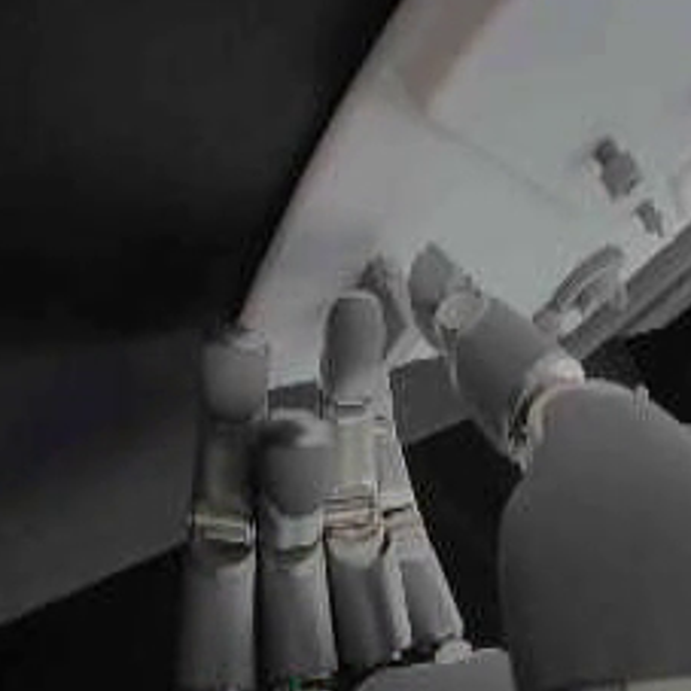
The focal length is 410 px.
Depth check: which is nearer the camera, the spot at column 120, row 299 or the spot at column 598, row 44?
=> The spot at column 598, row 44
What's the depth of the spot at column 488, row 89 in this frame (m)?
=> 0.088 metres
please estimate depth for the spot at column 229, row 156
Measure in m.
=> 0.102 metres
Estimate the true distance between the spot at column 427, row 98 and the spot at column 488, row 89. Measure in m.
=> 0.015 metres
